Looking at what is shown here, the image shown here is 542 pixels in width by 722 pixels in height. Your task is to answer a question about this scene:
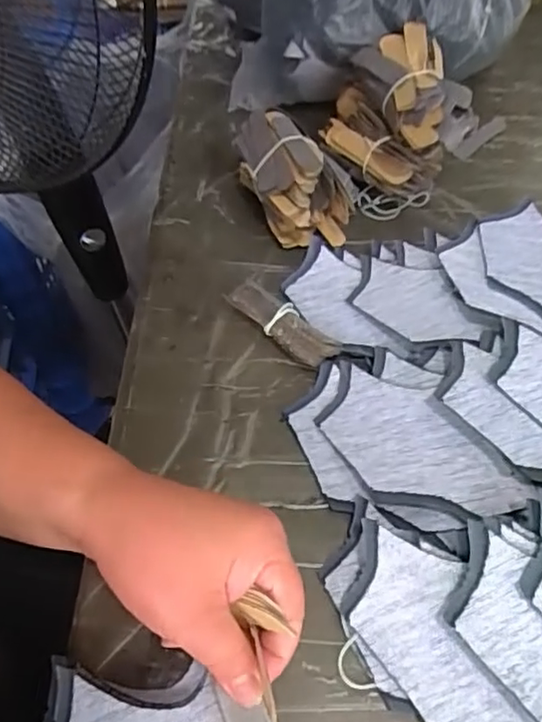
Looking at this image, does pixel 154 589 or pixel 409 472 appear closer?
pixel 154 589

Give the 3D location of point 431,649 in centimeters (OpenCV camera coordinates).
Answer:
(8.1, 14.5, 29.8)

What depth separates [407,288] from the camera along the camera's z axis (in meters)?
0.46

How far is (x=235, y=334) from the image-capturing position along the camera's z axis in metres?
0.45

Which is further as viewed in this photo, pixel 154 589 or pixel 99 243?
pixel 99 243

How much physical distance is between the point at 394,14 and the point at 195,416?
16.50 inches

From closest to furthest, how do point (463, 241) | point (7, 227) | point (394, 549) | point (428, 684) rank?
point (428, 684) < point (394, 549) < point (463, 241) < point (7, 227)

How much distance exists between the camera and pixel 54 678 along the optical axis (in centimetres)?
29.5

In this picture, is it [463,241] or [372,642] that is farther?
[463,241]

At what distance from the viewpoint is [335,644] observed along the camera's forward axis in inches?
12.33

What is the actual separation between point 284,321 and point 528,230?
201 mm

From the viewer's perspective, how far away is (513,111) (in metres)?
0.65

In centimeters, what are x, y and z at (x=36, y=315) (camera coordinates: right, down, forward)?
(-40.6, -7.6, 107.5)

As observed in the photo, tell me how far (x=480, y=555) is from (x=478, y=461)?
0.218ft

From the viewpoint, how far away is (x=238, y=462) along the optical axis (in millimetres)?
384

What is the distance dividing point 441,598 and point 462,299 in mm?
214

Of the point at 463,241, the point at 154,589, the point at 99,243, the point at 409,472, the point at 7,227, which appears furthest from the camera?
the point at 7,227

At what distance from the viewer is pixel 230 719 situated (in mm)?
279

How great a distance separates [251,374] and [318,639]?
0.18m

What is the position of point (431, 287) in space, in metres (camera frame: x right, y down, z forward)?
(0.120, -0.054, 0.454)

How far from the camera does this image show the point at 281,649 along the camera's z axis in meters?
0.28

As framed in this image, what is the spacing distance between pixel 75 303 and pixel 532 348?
2.782ft

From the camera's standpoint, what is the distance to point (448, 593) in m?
0.31
